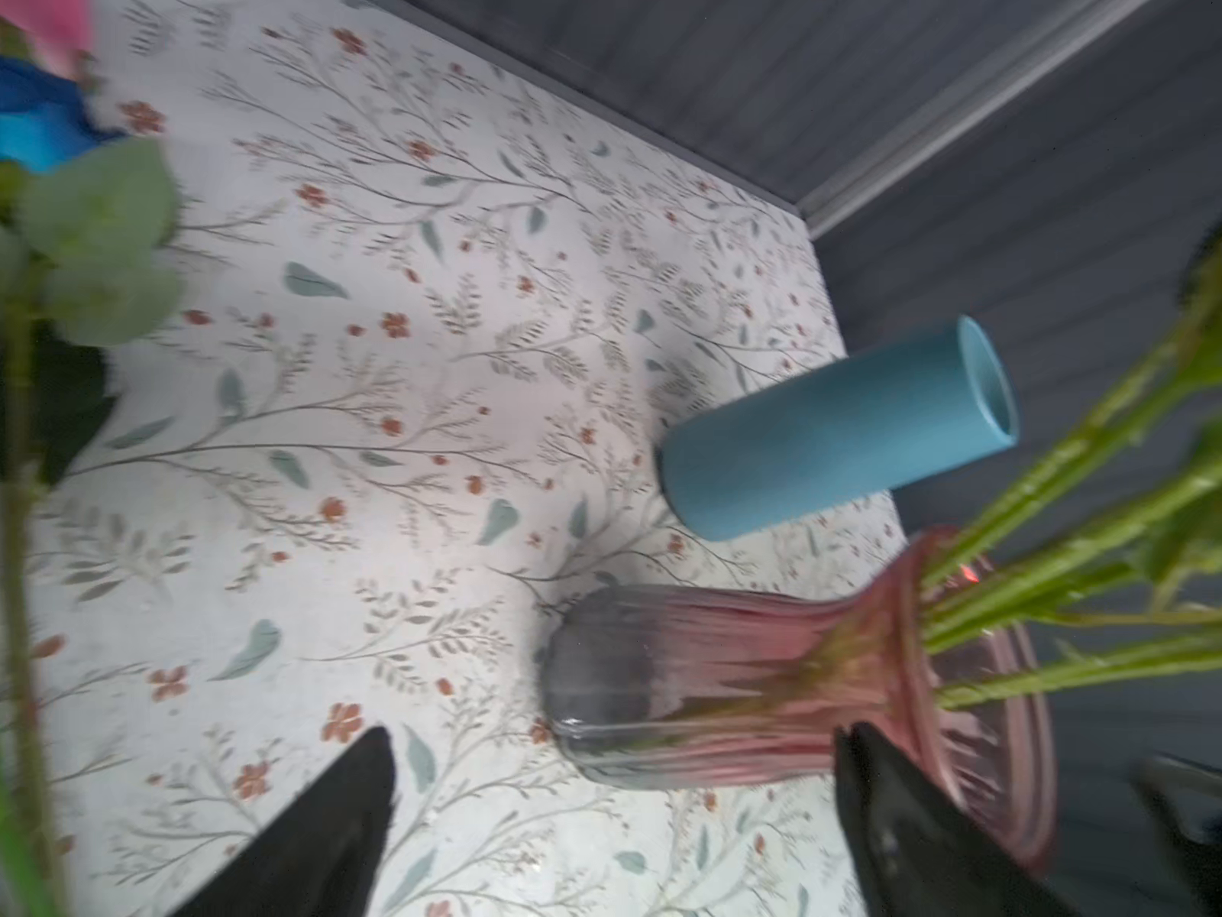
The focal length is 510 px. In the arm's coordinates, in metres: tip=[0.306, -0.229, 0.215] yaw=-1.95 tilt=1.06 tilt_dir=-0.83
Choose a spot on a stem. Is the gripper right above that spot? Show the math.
Stem: pixel (37, 804)
Where the gripper would land: (351, 729)
Offset right in the image: about -0.095 m
Offset up in the image: about -0.020 m
Image right, in the arm's axes = (cos(yaw), sin(yaw)) = (cos(-1.95), sin(-1.95)) = (-0.370, -0.929)
Image up, in the arm's axes = (-sin(yaw), cos(yaw)) = (0.929, -0.370)
Move = offset right * image right + offset up * image up = -0.095 * (-0.370, -0.929) + (-0.020) * (0.929, -0.370) = (0.017, 0.096) m
Target = tip + move = (0.306, -0.229) + (0.017, 0.096) = (0.323, -0.133) m
Length of the move = sqrt(0.017^2 + 0.096^2) = 0.097 m
Lined up (within 0.02 m)? 0.097 >= 0.02, so no
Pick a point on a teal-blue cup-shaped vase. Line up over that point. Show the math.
Teal-blue cup-shaped vase: pixel (908, 409)
Where the gripper would land: (351, 729)
Offset right in the image: about 0.199 m
Offset up in the image: about 0.141 m
Image right, in the arm's axes = (cos(yaw), sin(yaw)) = (cos(-1.95), sin(-1.95)) = (-0.370, -0.929)
Image up, in the arm's axes = (-sin(yaw), cos(yaw)) = (0.929, -0.370)
Move = offset right * image right + offset up * image up = 0.199 * (-0.370, -0.929) + 0.141 * (0.929, -0.370) = (0.057, -0.237) m
Target = tip + move = (0.306, -0.229) + (0.057, -0.237) = (0.363, -0.466) m
Length of the move = sqrt(0.057^2 + (-0.237)^2) = 0.244 m
Lined up before moving (within 0.02 m)? 0.244 >= 0.02, so no
